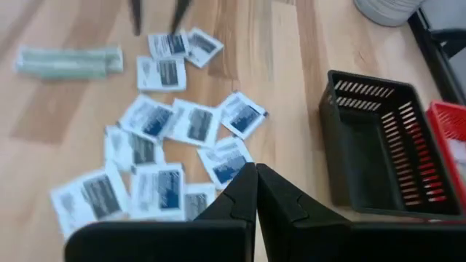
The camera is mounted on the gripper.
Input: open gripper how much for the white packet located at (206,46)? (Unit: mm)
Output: about 40 mm
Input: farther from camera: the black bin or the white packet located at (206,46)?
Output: the white packet
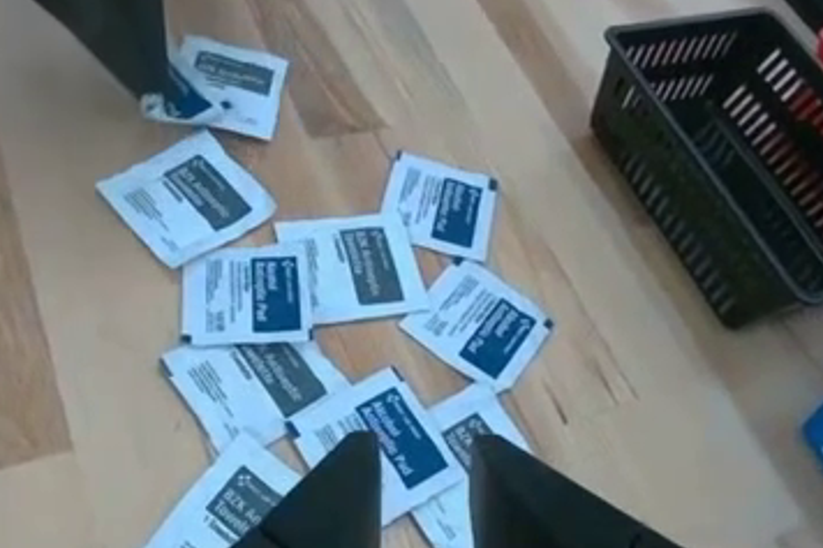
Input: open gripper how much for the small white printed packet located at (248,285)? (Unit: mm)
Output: about 49 mm
